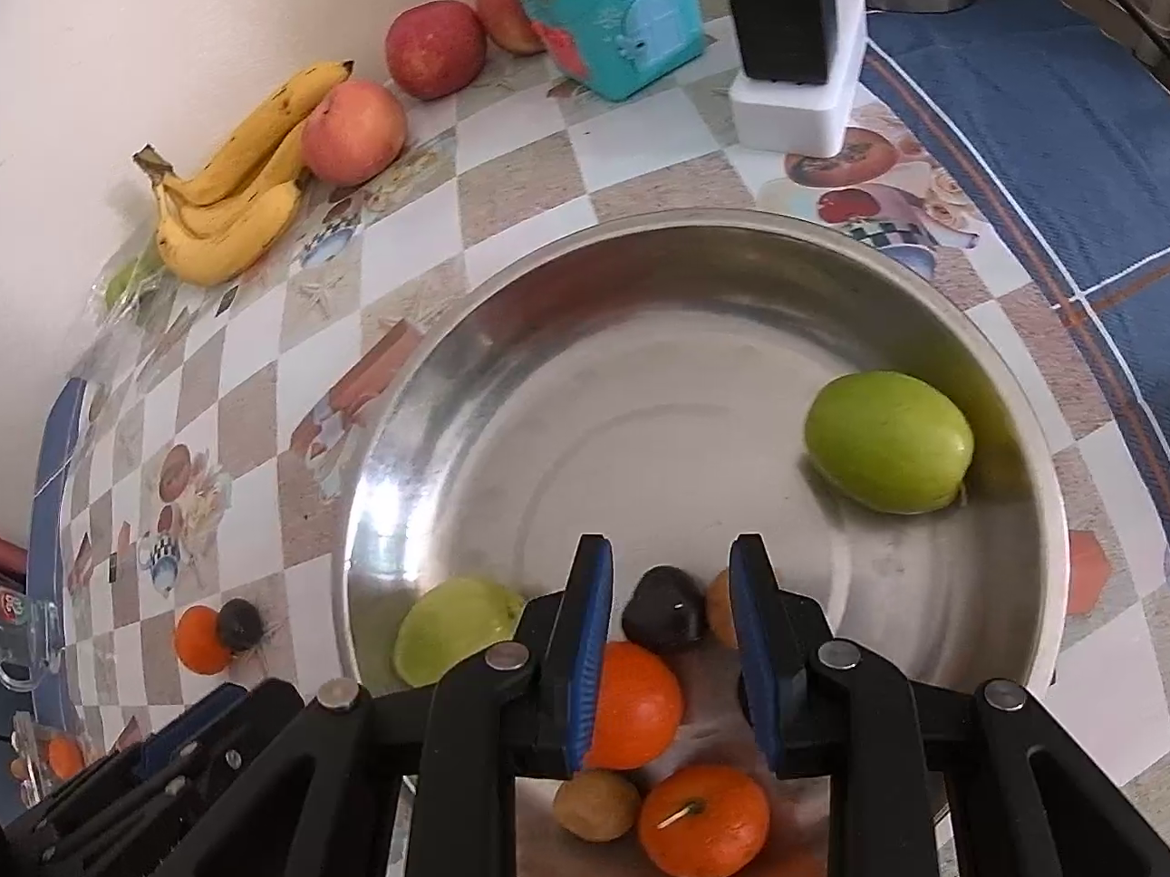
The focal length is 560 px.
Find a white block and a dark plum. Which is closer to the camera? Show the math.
White block: at (792, 116), depth ≈ 20.6 cm
Dark plum: at (662, 606), depth ≈ 15.0 cm
Comparison: 15.0 < 20.6
Closer: dark plum
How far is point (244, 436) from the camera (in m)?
0.249
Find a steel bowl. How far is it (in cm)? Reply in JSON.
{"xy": [576, 365], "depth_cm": 20.6}
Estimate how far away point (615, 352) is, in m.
0.204
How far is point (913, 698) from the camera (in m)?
0.066
